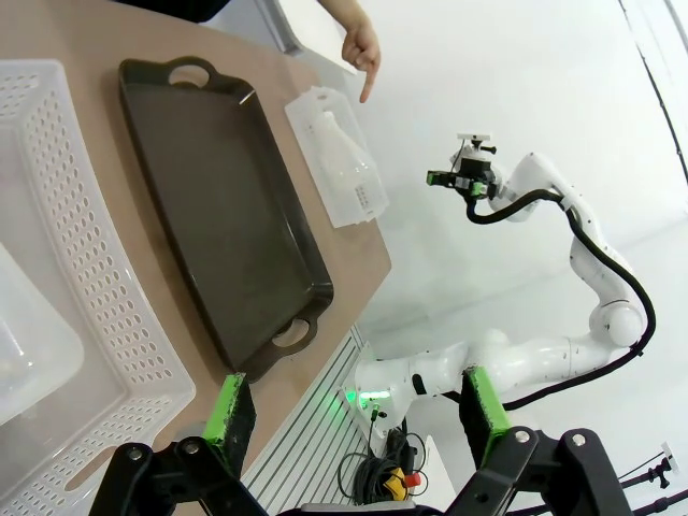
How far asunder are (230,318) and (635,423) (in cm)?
211.8

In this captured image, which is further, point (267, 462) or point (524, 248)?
point (524, 248)

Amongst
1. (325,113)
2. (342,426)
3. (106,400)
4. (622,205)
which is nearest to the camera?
(106,400)

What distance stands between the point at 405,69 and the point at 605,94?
2.841 ft

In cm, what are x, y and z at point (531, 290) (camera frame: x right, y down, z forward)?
(88.2, 13.0, 168.3)

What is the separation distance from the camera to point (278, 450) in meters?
0.652

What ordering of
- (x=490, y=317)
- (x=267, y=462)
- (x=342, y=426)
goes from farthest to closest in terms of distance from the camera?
1. (x=490, y=317)
2. (x=342, y=426)
3. (x=267, y=462)

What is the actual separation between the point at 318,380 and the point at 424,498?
0.642m

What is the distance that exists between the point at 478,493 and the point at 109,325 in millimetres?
297

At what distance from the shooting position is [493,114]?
1.439m

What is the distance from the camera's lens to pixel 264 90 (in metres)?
0.679

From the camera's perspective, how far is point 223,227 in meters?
0.468

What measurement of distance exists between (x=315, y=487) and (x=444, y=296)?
126.7cm

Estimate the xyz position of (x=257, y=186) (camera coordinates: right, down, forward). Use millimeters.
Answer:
(-128, -114, 565)

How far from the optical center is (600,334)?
74.2 cm

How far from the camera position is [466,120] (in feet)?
4.858

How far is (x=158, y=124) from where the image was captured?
40.5 cm

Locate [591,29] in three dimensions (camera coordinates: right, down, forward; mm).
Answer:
(1026, -966, 1167)

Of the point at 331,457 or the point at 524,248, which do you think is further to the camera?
the point at 524,248

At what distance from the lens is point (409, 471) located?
1030 millimetres

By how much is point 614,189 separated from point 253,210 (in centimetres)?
158.9

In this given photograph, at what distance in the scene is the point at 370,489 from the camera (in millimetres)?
864

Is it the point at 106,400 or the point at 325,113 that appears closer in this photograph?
the point at 106,400
